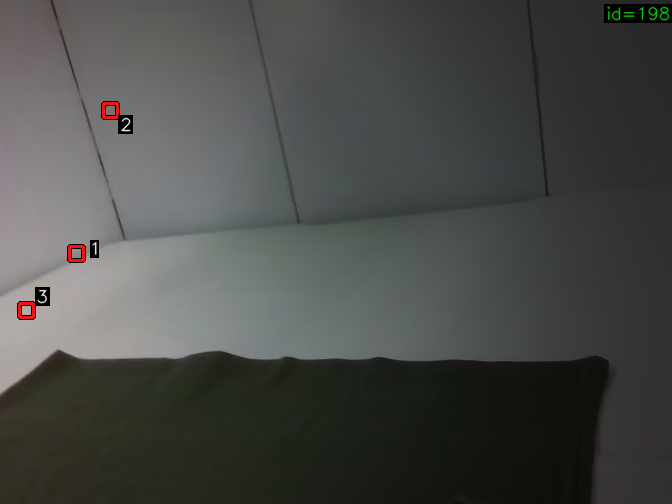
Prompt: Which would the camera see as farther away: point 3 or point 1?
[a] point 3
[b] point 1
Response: [b]

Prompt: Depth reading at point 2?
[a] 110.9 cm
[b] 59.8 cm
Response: [a]

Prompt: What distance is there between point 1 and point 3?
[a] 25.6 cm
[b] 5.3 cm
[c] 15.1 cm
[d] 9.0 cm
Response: [a]

